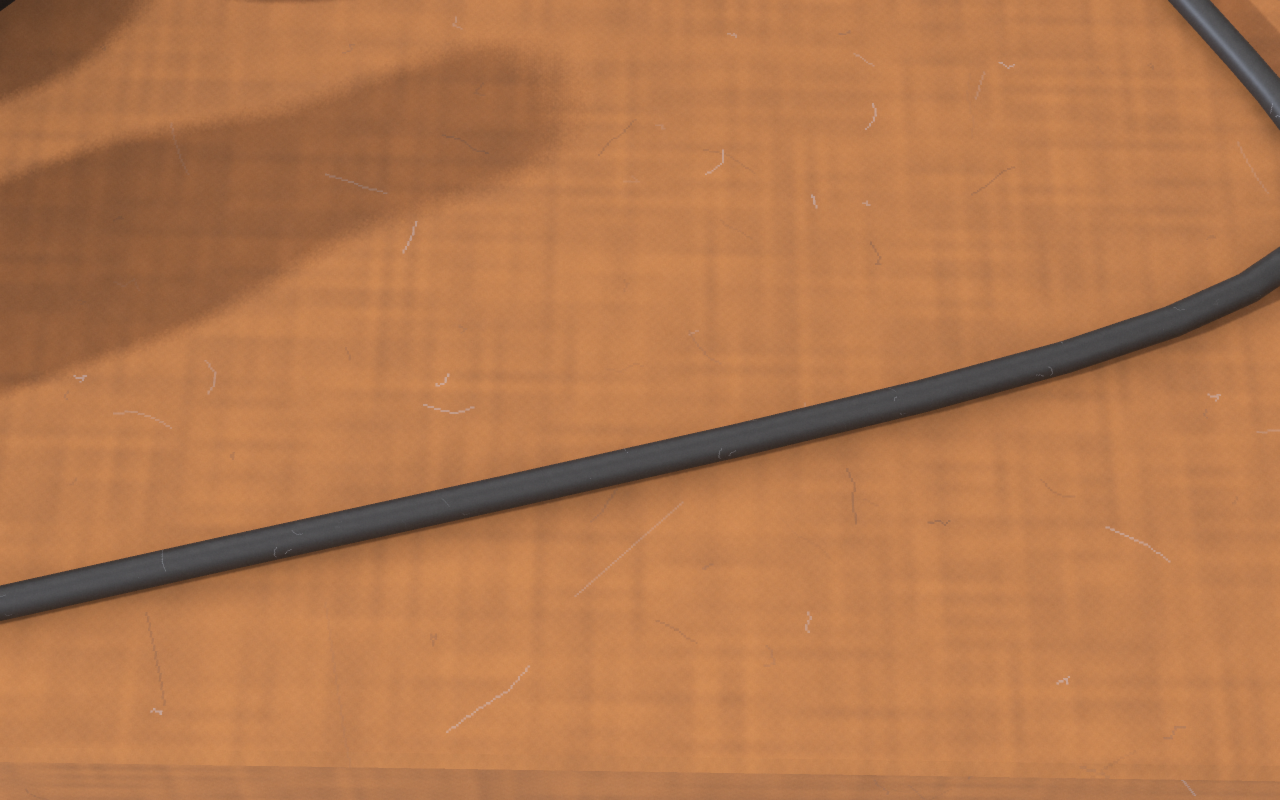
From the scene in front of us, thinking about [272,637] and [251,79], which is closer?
[272,637]

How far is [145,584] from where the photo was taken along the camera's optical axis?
0.426m

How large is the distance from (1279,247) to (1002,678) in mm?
105

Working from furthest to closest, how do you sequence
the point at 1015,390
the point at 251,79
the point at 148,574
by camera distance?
the point at 251,79, the point at 1015,390, the point at 148,574

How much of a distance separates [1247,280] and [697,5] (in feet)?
0.407

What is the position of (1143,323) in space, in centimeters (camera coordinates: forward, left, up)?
(45.3, -9.4, 1.4)

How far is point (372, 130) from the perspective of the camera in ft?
1.574

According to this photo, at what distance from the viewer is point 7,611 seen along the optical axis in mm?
423

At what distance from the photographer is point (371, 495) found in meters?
0.440

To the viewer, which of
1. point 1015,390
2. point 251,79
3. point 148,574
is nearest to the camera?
point 148,574

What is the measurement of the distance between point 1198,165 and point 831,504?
0.107 meters

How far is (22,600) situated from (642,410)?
0.380 feet

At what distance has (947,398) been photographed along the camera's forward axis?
44.6 centimetres

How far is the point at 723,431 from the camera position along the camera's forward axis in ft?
1.446

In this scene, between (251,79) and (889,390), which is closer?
(889,390)

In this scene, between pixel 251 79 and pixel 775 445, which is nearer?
pixel 775 445

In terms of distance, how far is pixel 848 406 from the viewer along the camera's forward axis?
0.444 m

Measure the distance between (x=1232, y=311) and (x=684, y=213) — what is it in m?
0.106

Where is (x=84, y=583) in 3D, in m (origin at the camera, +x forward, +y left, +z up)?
(0.424, 0.097, -0.032)

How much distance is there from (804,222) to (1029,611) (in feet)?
0.296

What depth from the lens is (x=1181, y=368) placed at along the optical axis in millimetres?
456

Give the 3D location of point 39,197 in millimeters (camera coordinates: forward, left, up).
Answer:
(471, 116, 39)

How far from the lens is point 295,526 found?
0.430m
